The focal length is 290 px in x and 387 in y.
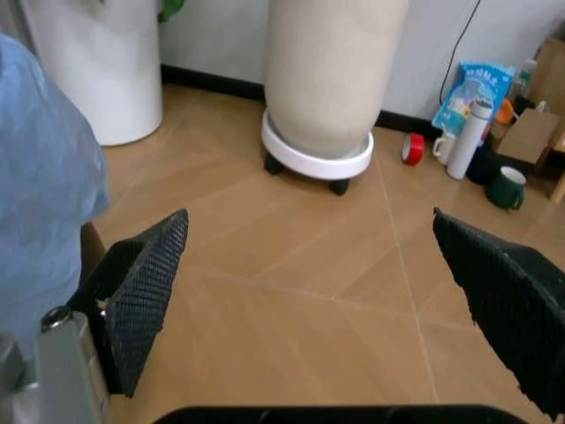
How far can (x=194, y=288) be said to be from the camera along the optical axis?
707 mm

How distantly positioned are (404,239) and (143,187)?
83.0 centimetres

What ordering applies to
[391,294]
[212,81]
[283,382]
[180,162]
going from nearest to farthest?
1. [283,382]
2. [391,294]
3. [180,162]
4. [212,81]

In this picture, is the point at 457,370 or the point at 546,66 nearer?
the point at 457,370

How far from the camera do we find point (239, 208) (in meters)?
0.893

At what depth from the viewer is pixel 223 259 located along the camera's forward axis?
771 mm

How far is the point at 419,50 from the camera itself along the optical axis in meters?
1.241

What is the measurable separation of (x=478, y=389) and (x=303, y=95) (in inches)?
27.06

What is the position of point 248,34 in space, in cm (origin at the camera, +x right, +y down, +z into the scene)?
(-13.2, -60.2, 127.9)

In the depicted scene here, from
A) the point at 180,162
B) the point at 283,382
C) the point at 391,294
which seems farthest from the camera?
the point at 180,162

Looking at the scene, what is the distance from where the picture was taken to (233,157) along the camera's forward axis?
3.477 ft

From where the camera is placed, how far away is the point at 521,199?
103.2 cm

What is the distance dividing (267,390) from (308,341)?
0.421 ft

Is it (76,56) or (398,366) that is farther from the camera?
(76,56)

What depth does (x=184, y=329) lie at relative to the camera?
0.637 m

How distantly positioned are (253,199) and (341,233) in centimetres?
28.7

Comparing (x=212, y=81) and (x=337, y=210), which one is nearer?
(x=337, y=210)

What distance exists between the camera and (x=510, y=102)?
3.921ft

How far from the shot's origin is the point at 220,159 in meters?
1.044

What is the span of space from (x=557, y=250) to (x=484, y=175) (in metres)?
0.299

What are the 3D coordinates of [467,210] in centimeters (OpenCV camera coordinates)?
(69.3, -1.0, 104.3)

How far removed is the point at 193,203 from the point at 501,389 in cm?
86.0

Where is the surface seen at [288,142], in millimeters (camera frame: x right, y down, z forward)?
(32, -175, 941)
